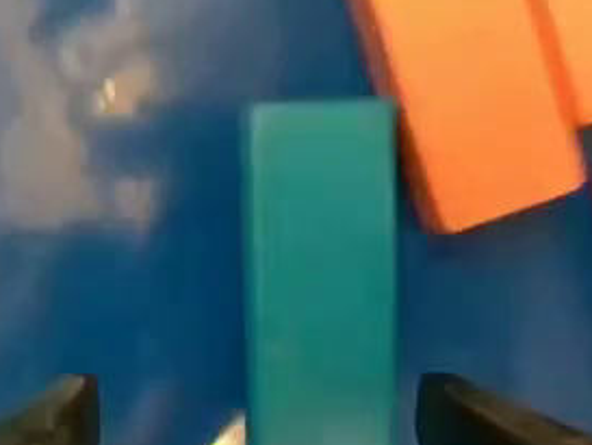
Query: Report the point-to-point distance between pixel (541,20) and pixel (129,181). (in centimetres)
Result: Around 8.1 centimeters.
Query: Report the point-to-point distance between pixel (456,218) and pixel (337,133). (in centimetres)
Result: Around 2.8 centimeters.
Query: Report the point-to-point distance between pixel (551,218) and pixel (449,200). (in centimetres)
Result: Around 2.9 centimeters.
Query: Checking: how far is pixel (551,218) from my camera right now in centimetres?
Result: Around 14.7 centimeters.
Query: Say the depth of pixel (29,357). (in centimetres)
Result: Around 13.7 centimeters.
